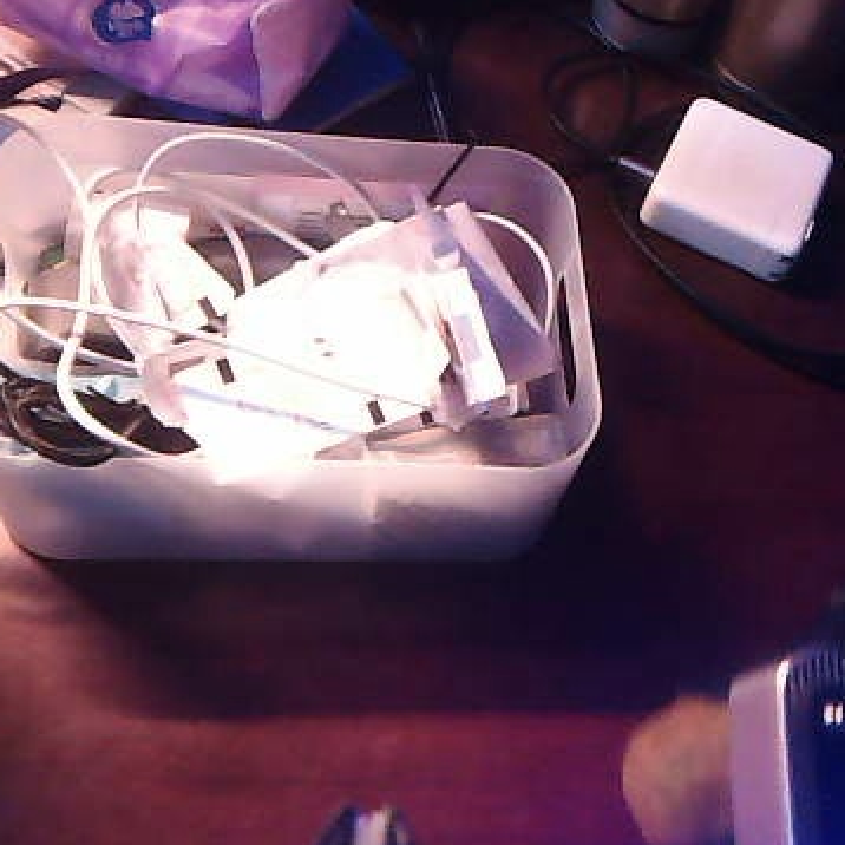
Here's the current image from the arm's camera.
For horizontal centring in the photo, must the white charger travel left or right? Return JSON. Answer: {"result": "left"}
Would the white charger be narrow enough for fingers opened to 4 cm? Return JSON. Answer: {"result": false}
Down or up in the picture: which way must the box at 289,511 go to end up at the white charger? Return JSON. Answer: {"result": "up"}
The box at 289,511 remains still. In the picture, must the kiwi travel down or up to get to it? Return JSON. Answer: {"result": "up"}
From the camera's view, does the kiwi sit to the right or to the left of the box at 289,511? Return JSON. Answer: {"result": "right"}
